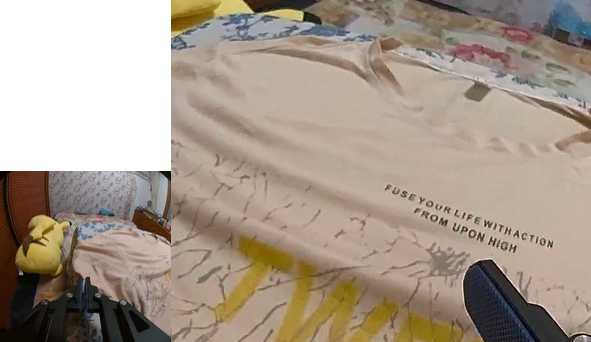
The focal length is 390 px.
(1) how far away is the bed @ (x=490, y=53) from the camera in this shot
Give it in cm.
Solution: 112
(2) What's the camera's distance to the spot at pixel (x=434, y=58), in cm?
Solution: 37
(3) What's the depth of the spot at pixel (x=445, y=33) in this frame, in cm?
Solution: 121
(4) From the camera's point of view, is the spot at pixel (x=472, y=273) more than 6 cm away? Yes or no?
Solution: Yes.
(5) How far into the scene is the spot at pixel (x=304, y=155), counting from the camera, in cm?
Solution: 24
